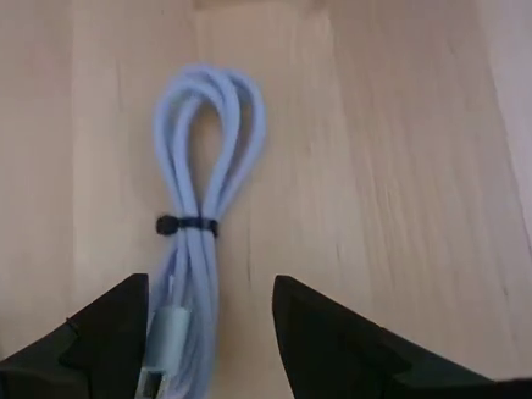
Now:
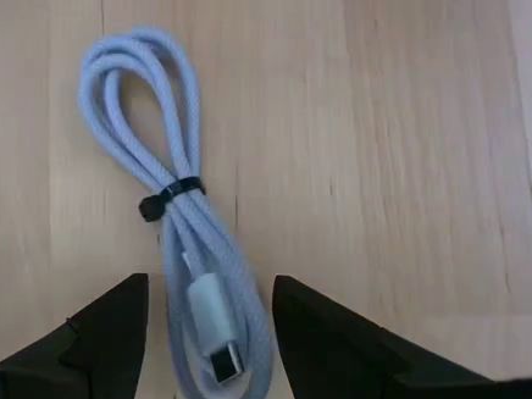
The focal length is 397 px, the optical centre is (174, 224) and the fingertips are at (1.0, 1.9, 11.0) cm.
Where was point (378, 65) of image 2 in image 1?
[376, 132]
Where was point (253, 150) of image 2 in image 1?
[261, 216]
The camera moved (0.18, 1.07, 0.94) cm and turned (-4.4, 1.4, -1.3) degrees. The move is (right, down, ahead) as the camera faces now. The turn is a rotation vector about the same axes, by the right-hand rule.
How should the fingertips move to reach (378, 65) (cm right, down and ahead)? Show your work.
Same point in image 1: (376, 132)
Lens distortion: small
Corrected for the turn = (376, 132) rotated by (4.4, -1.4, 1.3) degrees = (370, 105)
Parallax in y = 105 - 65 = 40 px
Pixels from centre = 105 - 224 = -119 px
Depth = (focal length * move down - pixels from centre * move ahead) / parallax = (397 * 1.07 - (-119) * 0.94) / 40 = (424.79 - (-111.86)) / 40 = 536.65 / 40 = 13.4 cm
Right of the camera = (x - centre x) * depth / focal length = (378 - 174) * 13.4 / 397 = 6.9 cm
Down from the camera = (y - centre y) * depth / focal length = (65 - 224) * 13.4 / 397 = -5.4 cm
Offset = (right, down, depth) - fingertips = (6.9, -5.4, 13.4) - (1.0, 1.9, 11.0) = (5.9, -7.3, 2.4) cm
Between the fingers? no
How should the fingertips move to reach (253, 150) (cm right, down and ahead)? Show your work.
Same point in image 1: (261, 216)
Lens distortion: small
Corrected for the turn = (261, 216) rotated by (4.4, -1.4, 1.3) degrees = (252, 187)
Parallax in y = 187 - 150 = 37 px
Pixels from centre = 187 - 224 = -37 px
Depth = (focal length * move down - pixels from centre * move ahead) / parallax = (397 * 1.07 - (-37) * 0.94) / 37 = (424.79 - (-34.78)) / 37 = 459.57 / 37 = 12.4 cm
Right of the camera = (x - centre x) * depth / focal length = (253 - 174) * 12.4 / 397 = 2.5 cm
Down from the camera = (y - centre y) * depth / focal length = (150 - 224) * 12.4 / 397 = -2.3 cm
Offset = (right, down, depth) - fingertips = (2.5, -2.3, 12.4) - (1.0, 1.9, 11.0) = (1.5, -4.2, 1.4) cm
Between the fingers? no
